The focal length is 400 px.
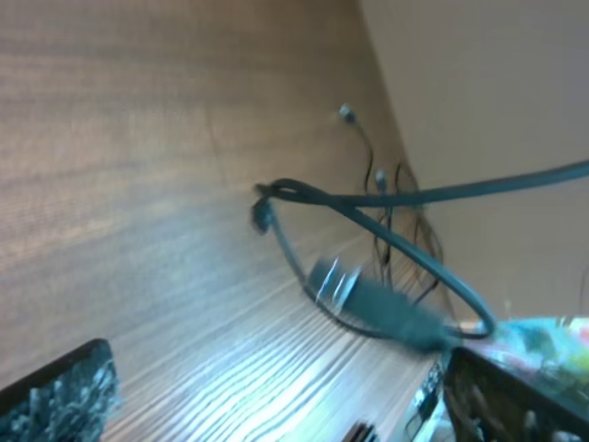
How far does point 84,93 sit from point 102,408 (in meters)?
0.320

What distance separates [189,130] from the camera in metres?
0.411

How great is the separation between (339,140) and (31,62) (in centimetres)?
42.0

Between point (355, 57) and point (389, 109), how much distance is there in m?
0.126

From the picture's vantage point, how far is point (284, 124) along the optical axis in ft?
1.732

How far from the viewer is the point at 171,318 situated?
35.6cm

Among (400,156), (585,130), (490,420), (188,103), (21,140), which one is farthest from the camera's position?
(400,156)

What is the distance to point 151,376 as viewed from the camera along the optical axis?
1.092ft

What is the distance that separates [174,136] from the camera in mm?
397

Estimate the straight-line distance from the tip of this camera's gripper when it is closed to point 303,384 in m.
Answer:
0.404

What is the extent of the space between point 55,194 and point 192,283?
14.1 cm

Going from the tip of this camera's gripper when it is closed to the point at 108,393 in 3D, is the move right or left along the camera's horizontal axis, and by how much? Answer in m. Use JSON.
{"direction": "left", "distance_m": 0.041}

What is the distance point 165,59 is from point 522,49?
1.858 ft

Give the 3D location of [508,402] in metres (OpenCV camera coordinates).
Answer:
(0.038, 0.032, 0.071)

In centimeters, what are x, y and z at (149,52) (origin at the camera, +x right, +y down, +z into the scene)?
(-14.5, -16.8, 39.1)

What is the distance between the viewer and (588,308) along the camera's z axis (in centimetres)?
69.1

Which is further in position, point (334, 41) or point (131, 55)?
point (334, 41)

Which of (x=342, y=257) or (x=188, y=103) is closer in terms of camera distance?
(x=188, y=103)

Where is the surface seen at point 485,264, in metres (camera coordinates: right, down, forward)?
(0.369, 0.084, 0.775)

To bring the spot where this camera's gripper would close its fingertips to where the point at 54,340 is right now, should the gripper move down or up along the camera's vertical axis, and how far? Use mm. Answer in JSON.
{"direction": "down", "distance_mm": 53}

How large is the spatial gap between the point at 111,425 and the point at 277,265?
9.20 inches

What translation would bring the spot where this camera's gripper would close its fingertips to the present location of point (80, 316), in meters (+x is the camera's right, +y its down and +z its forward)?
(-0.161, 0.039, 0.205)

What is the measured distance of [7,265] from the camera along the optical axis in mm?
271

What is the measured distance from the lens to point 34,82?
0.306 metres

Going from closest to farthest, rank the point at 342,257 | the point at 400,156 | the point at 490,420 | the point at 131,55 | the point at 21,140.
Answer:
1. the point at 490,420
2. the point at 21,140
3. the point at 131,55
4. the point at 342,257
5. the point at 400,156

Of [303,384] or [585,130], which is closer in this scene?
[303,384]

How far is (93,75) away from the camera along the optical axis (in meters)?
0.344
